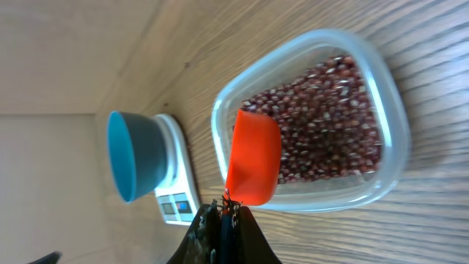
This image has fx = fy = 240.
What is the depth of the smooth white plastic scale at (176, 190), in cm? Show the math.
Physical size ≈ 21.5 cm
Edge pixels: (158, 114), (183, 224)
Apparent size = √((183 - 158)² + (224 - 114)²) = 113 px
Depth = focal length × physical size / apparent size = 240 × 21.5 / 113 = 45.7 cm
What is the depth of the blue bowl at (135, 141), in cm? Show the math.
Physical size ≈ 13.9 cm
Edge pixels: (130, 113), (144, 194)
Apparent size = √((144 - 130)² + (194 - 113)²) = 82 px
Depth = focal length × physical size / apparent size = 240 × 13.9 / 82 = 40.7 cm
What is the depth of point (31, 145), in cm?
92.8
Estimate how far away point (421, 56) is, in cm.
16.6
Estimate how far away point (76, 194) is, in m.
1.016
